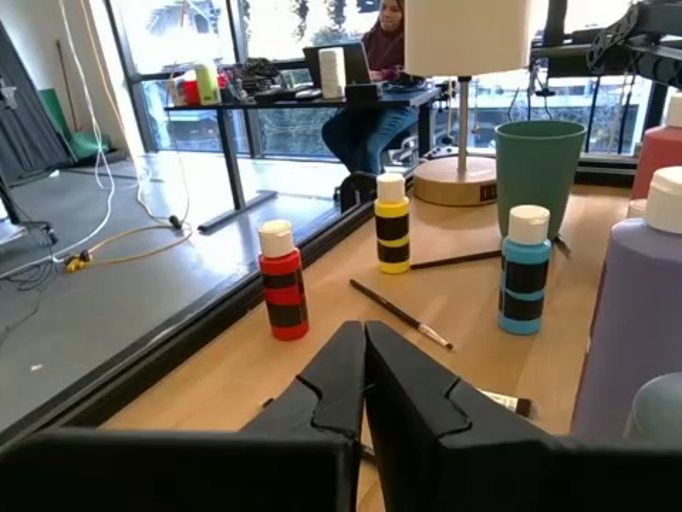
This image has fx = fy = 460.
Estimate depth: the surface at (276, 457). 0.03m
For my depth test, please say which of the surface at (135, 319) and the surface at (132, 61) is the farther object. the surface at (132, 61)
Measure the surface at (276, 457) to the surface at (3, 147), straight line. 5.39m
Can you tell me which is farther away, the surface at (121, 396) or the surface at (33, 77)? the surface at (33, 77)
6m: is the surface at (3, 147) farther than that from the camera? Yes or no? no
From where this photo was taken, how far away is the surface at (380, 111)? 2.38m
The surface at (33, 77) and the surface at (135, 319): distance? 4.10m
